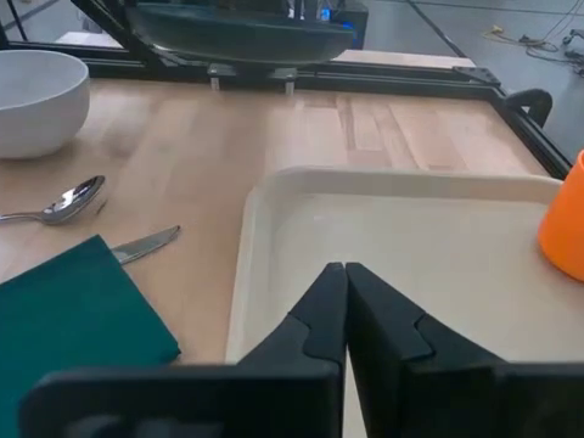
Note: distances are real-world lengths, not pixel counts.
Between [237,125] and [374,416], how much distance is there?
0.446 meters

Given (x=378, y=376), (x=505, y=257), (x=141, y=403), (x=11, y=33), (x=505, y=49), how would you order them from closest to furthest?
(x=141, y=403)
(x=378, y=376)
(x=505, y=257)
(x=11, y=33)
(x=505, y=49)

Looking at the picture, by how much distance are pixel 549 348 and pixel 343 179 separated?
222 millimetres

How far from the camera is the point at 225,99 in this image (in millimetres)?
546

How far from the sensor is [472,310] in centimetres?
29.3

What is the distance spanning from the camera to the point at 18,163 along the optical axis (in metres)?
0.410

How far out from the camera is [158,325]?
26.6 centimetres

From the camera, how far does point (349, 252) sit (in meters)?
0.333

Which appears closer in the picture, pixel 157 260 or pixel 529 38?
pixel 157 260

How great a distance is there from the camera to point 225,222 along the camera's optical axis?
0.358 m

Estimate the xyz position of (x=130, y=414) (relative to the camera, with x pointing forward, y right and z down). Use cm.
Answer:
(3.6, -1.4, 1.8)

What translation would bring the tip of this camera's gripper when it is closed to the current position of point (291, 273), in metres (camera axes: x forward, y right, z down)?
(0.206, -0.016, 0.024)

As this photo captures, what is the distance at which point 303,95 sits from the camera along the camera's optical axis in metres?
0.568

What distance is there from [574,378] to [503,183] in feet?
1.363

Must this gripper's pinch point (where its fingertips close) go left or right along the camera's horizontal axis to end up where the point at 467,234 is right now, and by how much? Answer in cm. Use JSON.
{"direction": "right", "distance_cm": 14.6}

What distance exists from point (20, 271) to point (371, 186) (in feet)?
1.002

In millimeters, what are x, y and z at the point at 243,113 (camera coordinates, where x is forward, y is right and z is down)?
(518, -62, -136)

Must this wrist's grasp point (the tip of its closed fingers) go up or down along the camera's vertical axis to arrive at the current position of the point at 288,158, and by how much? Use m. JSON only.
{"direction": "up", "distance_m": 0.085}

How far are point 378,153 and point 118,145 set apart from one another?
0.958ft

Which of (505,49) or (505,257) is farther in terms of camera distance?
(505,49)

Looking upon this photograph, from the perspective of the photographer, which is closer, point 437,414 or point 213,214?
point 437,414

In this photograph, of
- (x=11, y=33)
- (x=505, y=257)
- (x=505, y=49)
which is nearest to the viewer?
(x=505, y=257)

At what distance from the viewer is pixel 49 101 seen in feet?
1.192

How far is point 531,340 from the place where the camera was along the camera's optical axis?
0.902 ft

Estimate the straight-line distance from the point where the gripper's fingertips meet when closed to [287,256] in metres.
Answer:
0.220

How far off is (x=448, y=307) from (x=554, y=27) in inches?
182.98

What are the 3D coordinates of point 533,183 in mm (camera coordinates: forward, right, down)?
(395, 249, -37)
